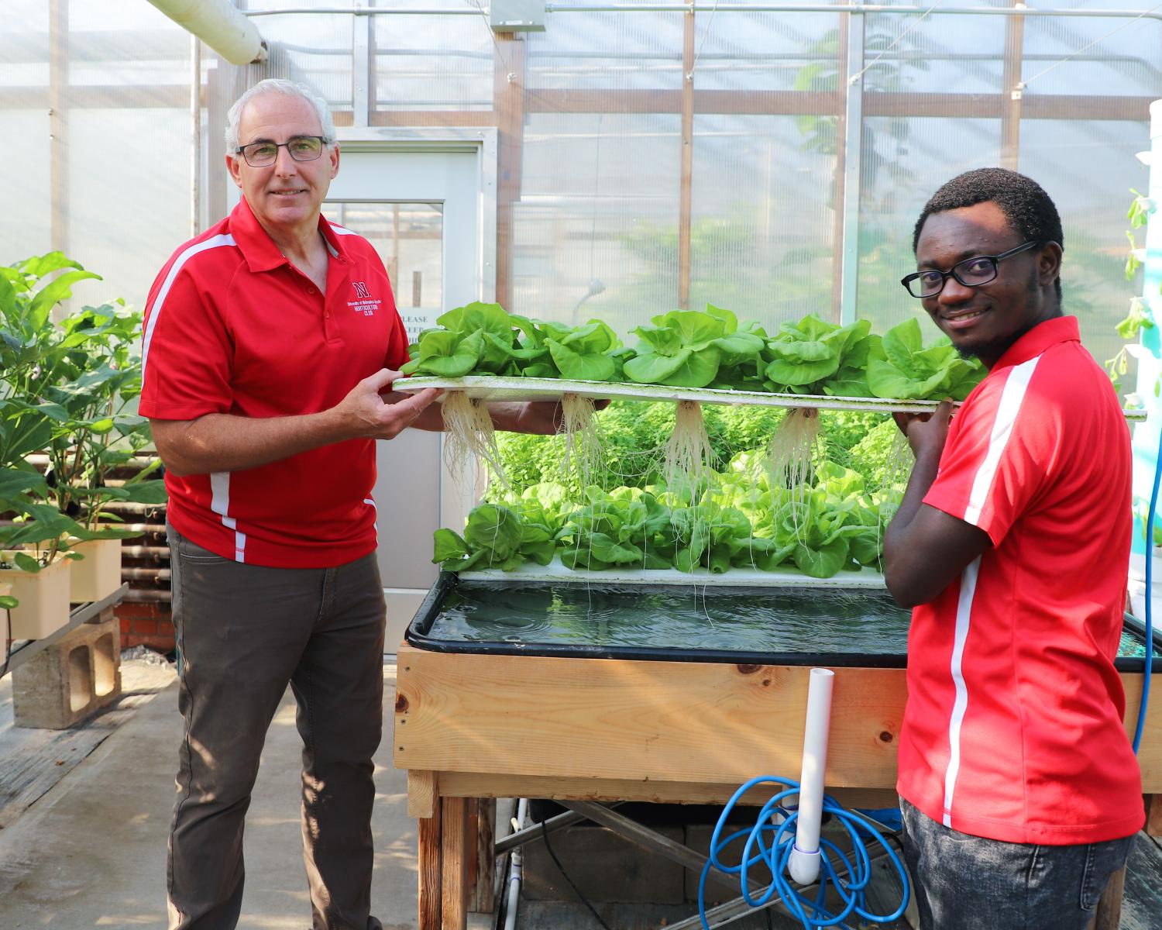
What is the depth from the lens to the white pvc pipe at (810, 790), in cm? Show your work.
Opposite edges: (818, 668), (802, 886)
True span across the view ≈ 35.6 cm
Apparent span = √((818 − 802)² + (886 − 668)²) = 219 px
Focal length ≈ 990 px
Depth = focal length × true span ÷ apparent span = 990 × 35.6 ÷ 219 = 160.9 cm
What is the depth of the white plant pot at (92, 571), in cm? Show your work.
Opposite edges: (95, 539), (95, 602)
True span across the view ≈ 22.4 cm
Apparent span = 602 − 539 = 63 px
Depth = focal length × true span ÷ apparent span = 990 × 22.4 ÷ 63 = 352.0 cm
